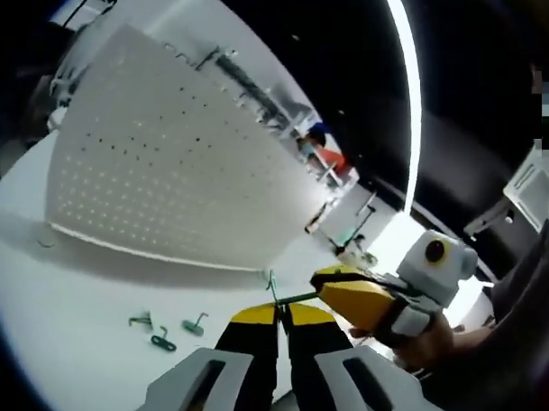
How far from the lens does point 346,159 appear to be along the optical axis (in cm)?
481.7

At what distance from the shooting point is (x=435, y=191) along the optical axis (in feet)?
9.632

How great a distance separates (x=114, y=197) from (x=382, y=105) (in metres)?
3.185

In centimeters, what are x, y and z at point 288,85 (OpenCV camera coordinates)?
(23.2, -205.3, 279.9)

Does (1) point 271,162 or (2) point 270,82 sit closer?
(1) point 271,162

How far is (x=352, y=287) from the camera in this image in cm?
9.1

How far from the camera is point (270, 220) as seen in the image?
1.754 ft

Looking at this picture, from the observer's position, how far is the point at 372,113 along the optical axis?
261.2cm

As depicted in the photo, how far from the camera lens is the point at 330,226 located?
521.9 cm

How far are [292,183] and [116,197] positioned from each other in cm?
40.9

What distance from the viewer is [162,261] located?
14.97 inches

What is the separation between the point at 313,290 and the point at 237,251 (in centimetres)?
48.4

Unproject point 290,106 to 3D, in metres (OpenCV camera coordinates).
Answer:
(0.267, -1.685, 2.956)

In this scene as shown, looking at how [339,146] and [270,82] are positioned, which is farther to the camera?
[339,146]

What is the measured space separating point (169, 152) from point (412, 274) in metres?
0.376

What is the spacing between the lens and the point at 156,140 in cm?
25.3

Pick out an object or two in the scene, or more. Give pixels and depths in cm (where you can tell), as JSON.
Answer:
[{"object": "white perforated mounting plate", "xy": [159, 190], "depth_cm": 30.3}, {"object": "thin green hook", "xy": [273, 289]}, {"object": "white table", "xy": [68, 290]}]

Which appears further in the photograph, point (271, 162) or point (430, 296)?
point (271, 162)
